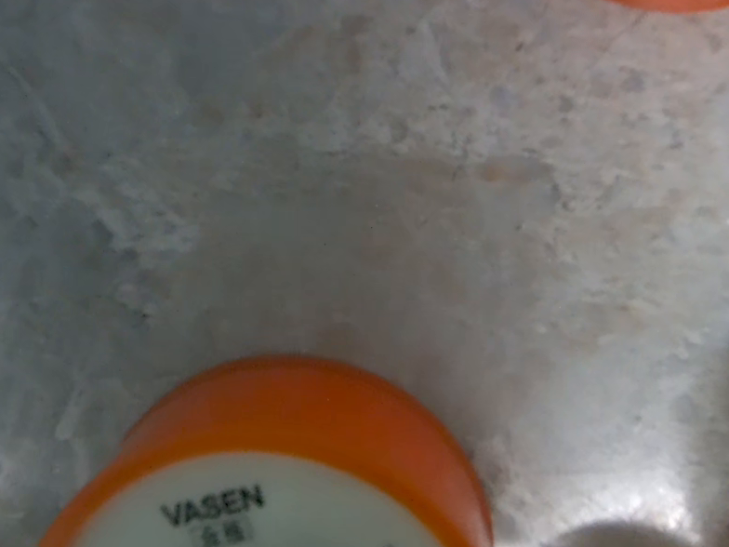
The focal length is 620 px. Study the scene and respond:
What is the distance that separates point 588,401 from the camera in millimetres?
108

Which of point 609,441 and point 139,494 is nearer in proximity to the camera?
point 139,494

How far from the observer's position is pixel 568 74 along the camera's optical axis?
0.324ft

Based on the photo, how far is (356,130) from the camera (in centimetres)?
10.5

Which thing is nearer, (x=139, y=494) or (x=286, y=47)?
(x=139, y=494)

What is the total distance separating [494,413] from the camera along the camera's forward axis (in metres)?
0.11

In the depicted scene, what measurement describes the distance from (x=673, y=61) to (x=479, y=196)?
3.7 centimetres

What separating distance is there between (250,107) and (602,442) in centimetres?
8.2

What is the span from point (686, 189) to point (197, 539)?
8.9 centimetres

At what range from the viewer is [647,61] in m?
0.10

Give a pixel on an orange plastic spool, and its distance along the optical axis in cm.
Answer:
[205,536], 8.3 cm

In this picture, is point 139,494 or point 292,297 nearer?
point 139,494

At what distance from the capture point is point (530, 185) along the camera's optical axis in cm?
10.3

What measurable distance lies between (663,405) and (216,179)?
8.6 centimetres

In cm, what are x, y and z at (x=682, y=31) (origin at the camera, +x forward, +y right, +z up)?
(9.6, 5.1, 3.6)

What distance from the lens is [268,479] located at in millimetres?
80

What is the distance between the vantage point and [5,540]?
127 mm

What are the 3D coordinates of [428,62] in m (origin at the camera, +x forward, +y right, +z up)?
(0.101, 0.011, 0.032)
